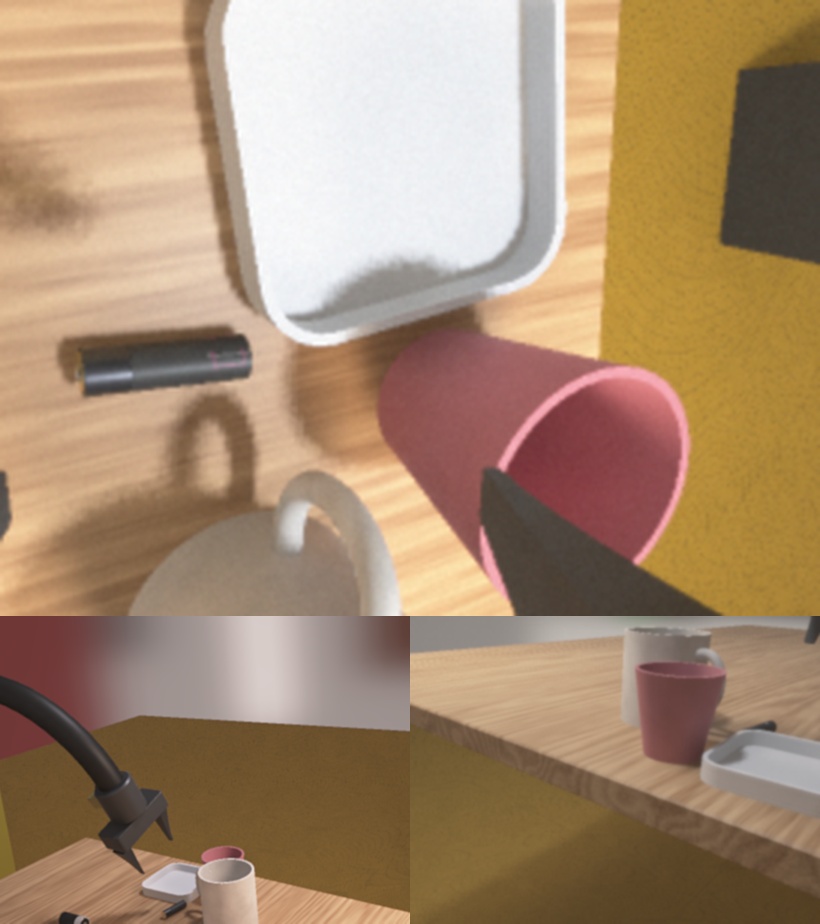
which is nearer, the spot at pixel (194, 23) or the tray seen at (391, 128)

the spot at pixel (194, 23)

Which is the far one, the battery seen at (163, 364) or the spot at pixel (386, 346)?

the spot at pixel (386, 346)

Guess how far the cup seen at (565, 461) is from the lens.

about 10.4 in

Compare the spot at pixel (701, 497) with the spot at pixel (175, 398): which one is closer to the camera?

the spot at pixel (175, 398)

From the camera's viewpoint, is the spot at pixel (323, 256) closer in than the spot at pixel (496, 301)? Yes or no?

yes

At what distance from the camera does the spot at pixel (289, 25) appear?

about 8.2 in

